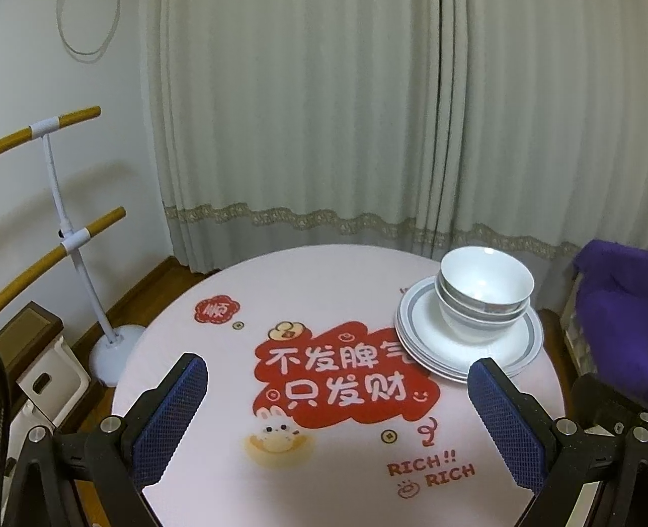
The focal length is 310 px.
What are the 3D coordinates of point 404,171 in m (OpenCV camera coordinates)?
(0.317, -0.365, 1.215)

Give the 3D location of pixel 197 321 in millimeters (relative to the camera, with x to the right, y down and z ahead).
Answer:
(-210, 96, 502)

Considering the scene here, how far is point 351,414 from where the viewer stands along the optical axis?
363 mm

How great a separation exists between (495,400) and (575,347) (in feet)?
5.157

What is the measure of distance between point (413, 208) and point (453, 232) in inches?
7.79

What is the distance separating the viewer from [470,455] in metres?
0.291

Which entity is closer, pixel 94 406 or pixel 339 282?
pixel 339 282

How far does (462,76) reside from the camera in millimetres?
897

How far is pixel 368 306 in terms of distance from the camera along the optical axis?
54.4 centimetres

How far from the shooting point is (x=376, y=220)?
4.502 feet

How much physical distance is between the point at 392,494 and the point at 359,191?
120.8 centimetres

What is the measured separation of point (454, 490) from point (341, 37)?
53.16 inches

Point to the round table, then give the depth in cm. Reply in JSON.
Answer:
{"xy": [335, 496], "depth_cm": 27.1}

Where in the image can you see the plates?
(521,350)

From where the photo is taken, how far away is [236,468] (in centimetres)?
29.9

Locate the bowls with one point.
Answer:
(486, 294)

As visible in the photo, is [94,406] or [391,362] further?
[94,406]

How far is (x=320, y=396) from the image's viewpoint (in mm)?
389

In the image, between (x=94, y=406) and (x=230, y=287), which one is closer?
(x=230, y=287)

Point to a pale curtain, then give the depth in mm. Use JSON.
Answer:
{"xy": [335, 93], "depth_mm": 1165}

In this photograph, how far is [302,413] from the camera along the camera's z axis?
36.6 cm
